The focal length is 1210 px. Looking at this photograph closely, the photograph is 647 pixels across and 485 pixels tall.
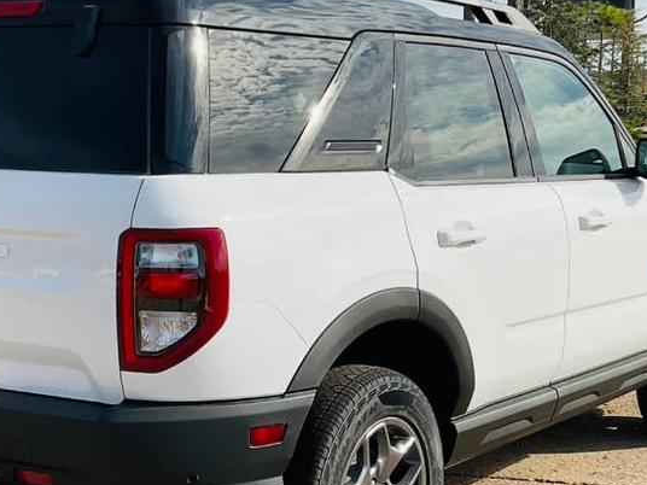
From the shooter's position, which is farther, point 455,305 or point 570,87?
point 570,87

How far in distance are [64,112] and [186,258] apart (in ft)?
1.94

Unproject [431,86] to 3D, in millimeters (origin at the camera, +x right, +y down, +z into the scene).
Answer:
(361, -523, 4111)

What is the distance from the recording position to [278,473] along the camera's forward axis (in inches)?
128

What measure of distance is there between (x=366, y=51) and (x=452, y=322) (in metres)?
0.90

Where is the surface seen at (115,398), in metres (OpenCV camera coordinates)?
(-0.54, 0.41, 3.11)

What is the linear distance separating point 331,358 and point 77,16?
117cm

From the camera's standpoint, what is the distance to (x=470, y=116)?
430cm

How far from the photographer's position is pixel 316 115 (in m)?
3.57

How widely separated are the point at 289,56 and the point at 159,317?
3.04 ft

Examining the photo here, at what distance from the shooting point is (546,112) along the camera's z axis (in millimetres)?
4798

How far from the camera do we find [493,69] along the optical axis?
177 inches

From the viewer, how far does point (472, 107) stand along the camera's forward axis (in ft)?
14.2

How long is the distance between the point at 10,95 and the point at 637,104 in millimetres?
14519

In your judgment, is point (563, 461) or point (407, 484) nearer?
point (407, 484)

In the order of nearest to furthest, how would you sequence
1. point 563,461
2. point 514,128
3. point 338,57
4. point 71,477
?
point 71,477 → point 338,57 → point 514,128 → point 563,461

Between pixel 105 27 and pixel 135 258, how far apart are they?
0.68m

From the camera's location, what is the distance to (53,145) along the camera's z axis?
10.8 feet

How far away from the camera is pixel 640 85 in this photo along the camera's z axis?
1731 cm

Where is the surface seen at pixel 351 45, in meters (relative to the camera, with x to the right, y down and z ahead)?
(0.09, -0.61, 3.75)

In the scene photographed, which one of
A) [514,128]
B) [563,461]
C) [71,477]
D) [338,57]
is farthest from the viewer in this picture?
[563,461]

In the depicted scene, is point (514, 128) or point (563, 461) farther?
point (563, 461)

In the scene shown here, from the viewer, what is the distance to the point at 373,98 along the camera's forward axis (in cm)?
380
